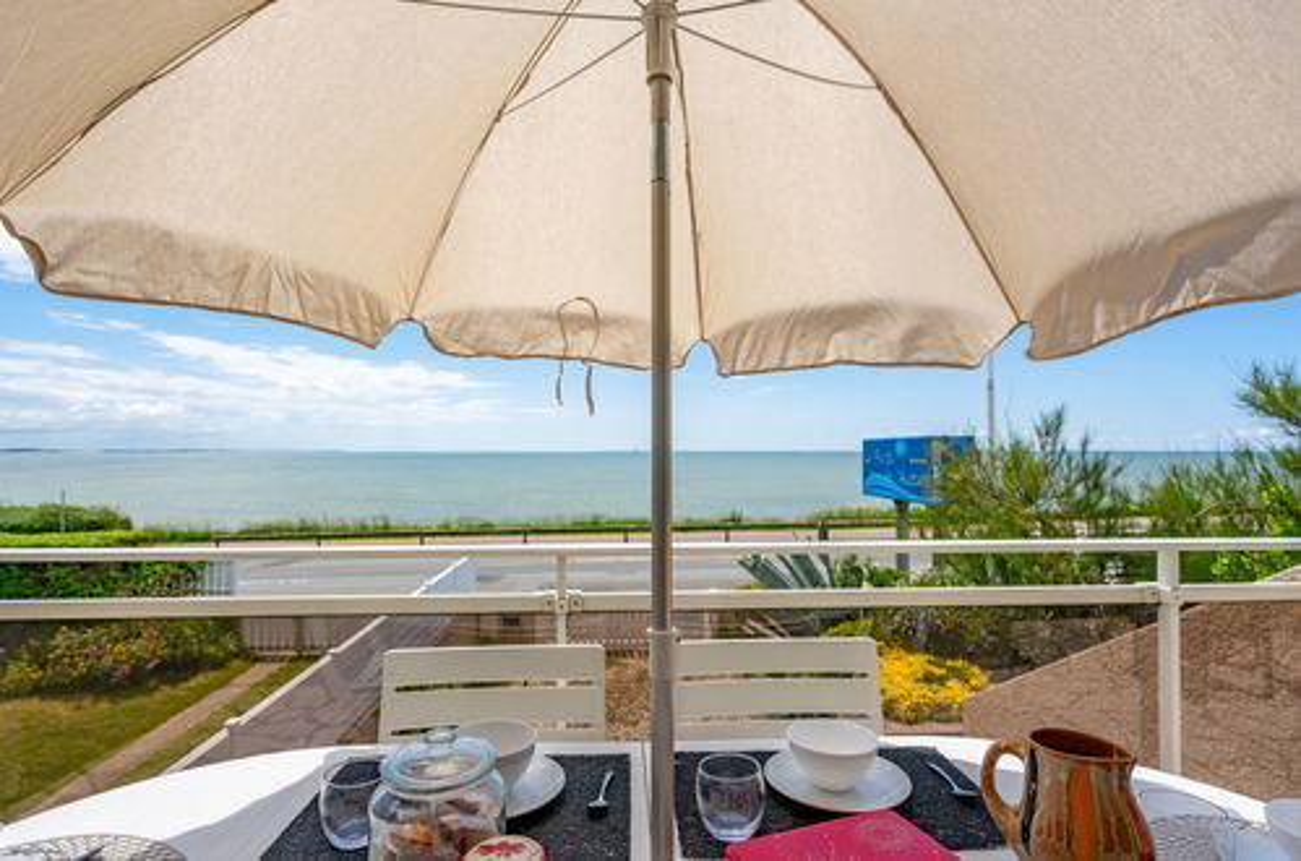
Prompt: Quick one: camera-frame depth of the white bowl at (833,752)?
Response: 111 centimeters

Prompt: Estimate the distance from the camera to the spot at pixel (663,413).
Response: 97 centimeters

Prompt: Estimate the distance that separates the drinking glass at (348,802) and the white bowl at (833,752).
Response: 63 centimeters

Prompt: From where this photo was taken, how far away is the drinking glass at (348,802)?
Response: 101 centimeters

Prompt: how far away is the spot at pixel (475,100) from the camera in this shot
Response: 131 centimeters

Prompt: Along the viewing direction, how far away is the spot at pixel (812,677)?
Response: 159 centimeters

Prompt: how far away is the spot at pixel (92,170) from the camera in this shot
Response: 110 centimeters

